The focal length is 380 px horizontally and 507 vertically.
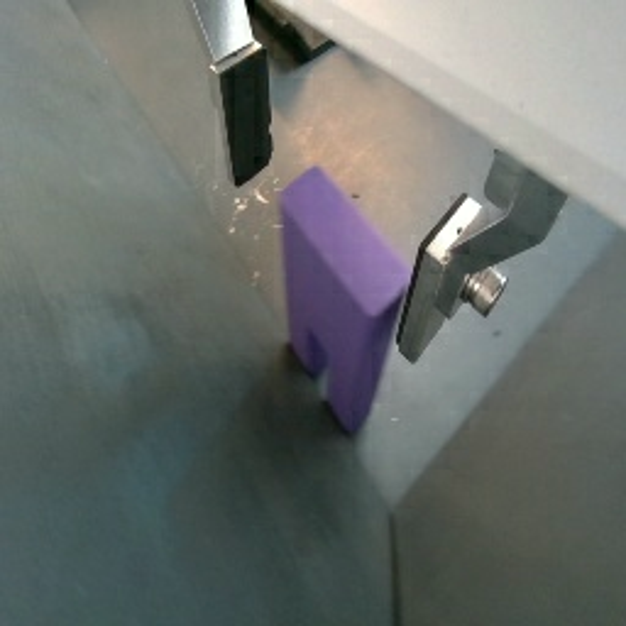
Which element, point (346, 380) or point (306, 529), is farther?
point (346, 380)

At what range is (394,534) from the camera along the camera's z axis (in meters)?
0.176

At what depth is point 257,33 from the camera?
1.157 ft

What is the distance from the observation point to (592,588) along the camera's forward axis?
0.119m

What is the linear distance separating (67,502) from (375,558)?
11.7 centimetres

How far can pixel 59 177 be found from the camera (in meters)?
0.182

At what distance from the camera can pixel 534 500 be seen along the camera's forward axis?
0.150 m

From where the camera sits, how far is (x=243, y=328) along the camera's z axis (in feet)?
0.656

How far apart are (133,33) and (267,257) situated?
0.791ft

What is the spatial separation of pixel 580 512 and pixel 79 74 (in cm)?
34.6

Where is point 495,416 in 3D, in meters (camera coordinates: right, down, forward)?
(0.097, 0.040, 0.194)

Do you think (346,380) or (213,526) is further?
(346,380)

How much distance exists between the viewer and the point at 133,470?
117 millimetres

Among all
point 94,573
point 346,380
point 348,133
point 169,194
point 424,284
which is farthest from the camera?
point 348,133

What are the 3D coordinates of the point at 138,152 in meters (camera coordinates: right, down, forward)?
(-0.110, -0.079, 0.250)

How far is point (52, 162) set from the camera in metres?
0.186

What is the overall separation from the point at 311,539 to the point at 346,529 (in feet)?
0.068

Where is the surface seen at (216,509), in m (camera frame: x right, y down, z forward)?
(-0.030, 0.049, 0.127)

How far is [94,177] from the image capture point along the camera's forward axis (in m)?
0.201

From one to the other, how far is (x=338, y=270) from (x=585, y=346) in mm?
151

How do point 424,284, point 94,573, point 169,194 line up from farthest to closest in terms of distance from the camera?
point 169,194
point 424,284
point 94,573

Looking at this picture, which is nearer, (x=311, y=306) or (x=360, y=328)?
(x=360, y=328)

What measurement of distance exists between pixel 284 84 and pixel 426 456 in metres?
0.251
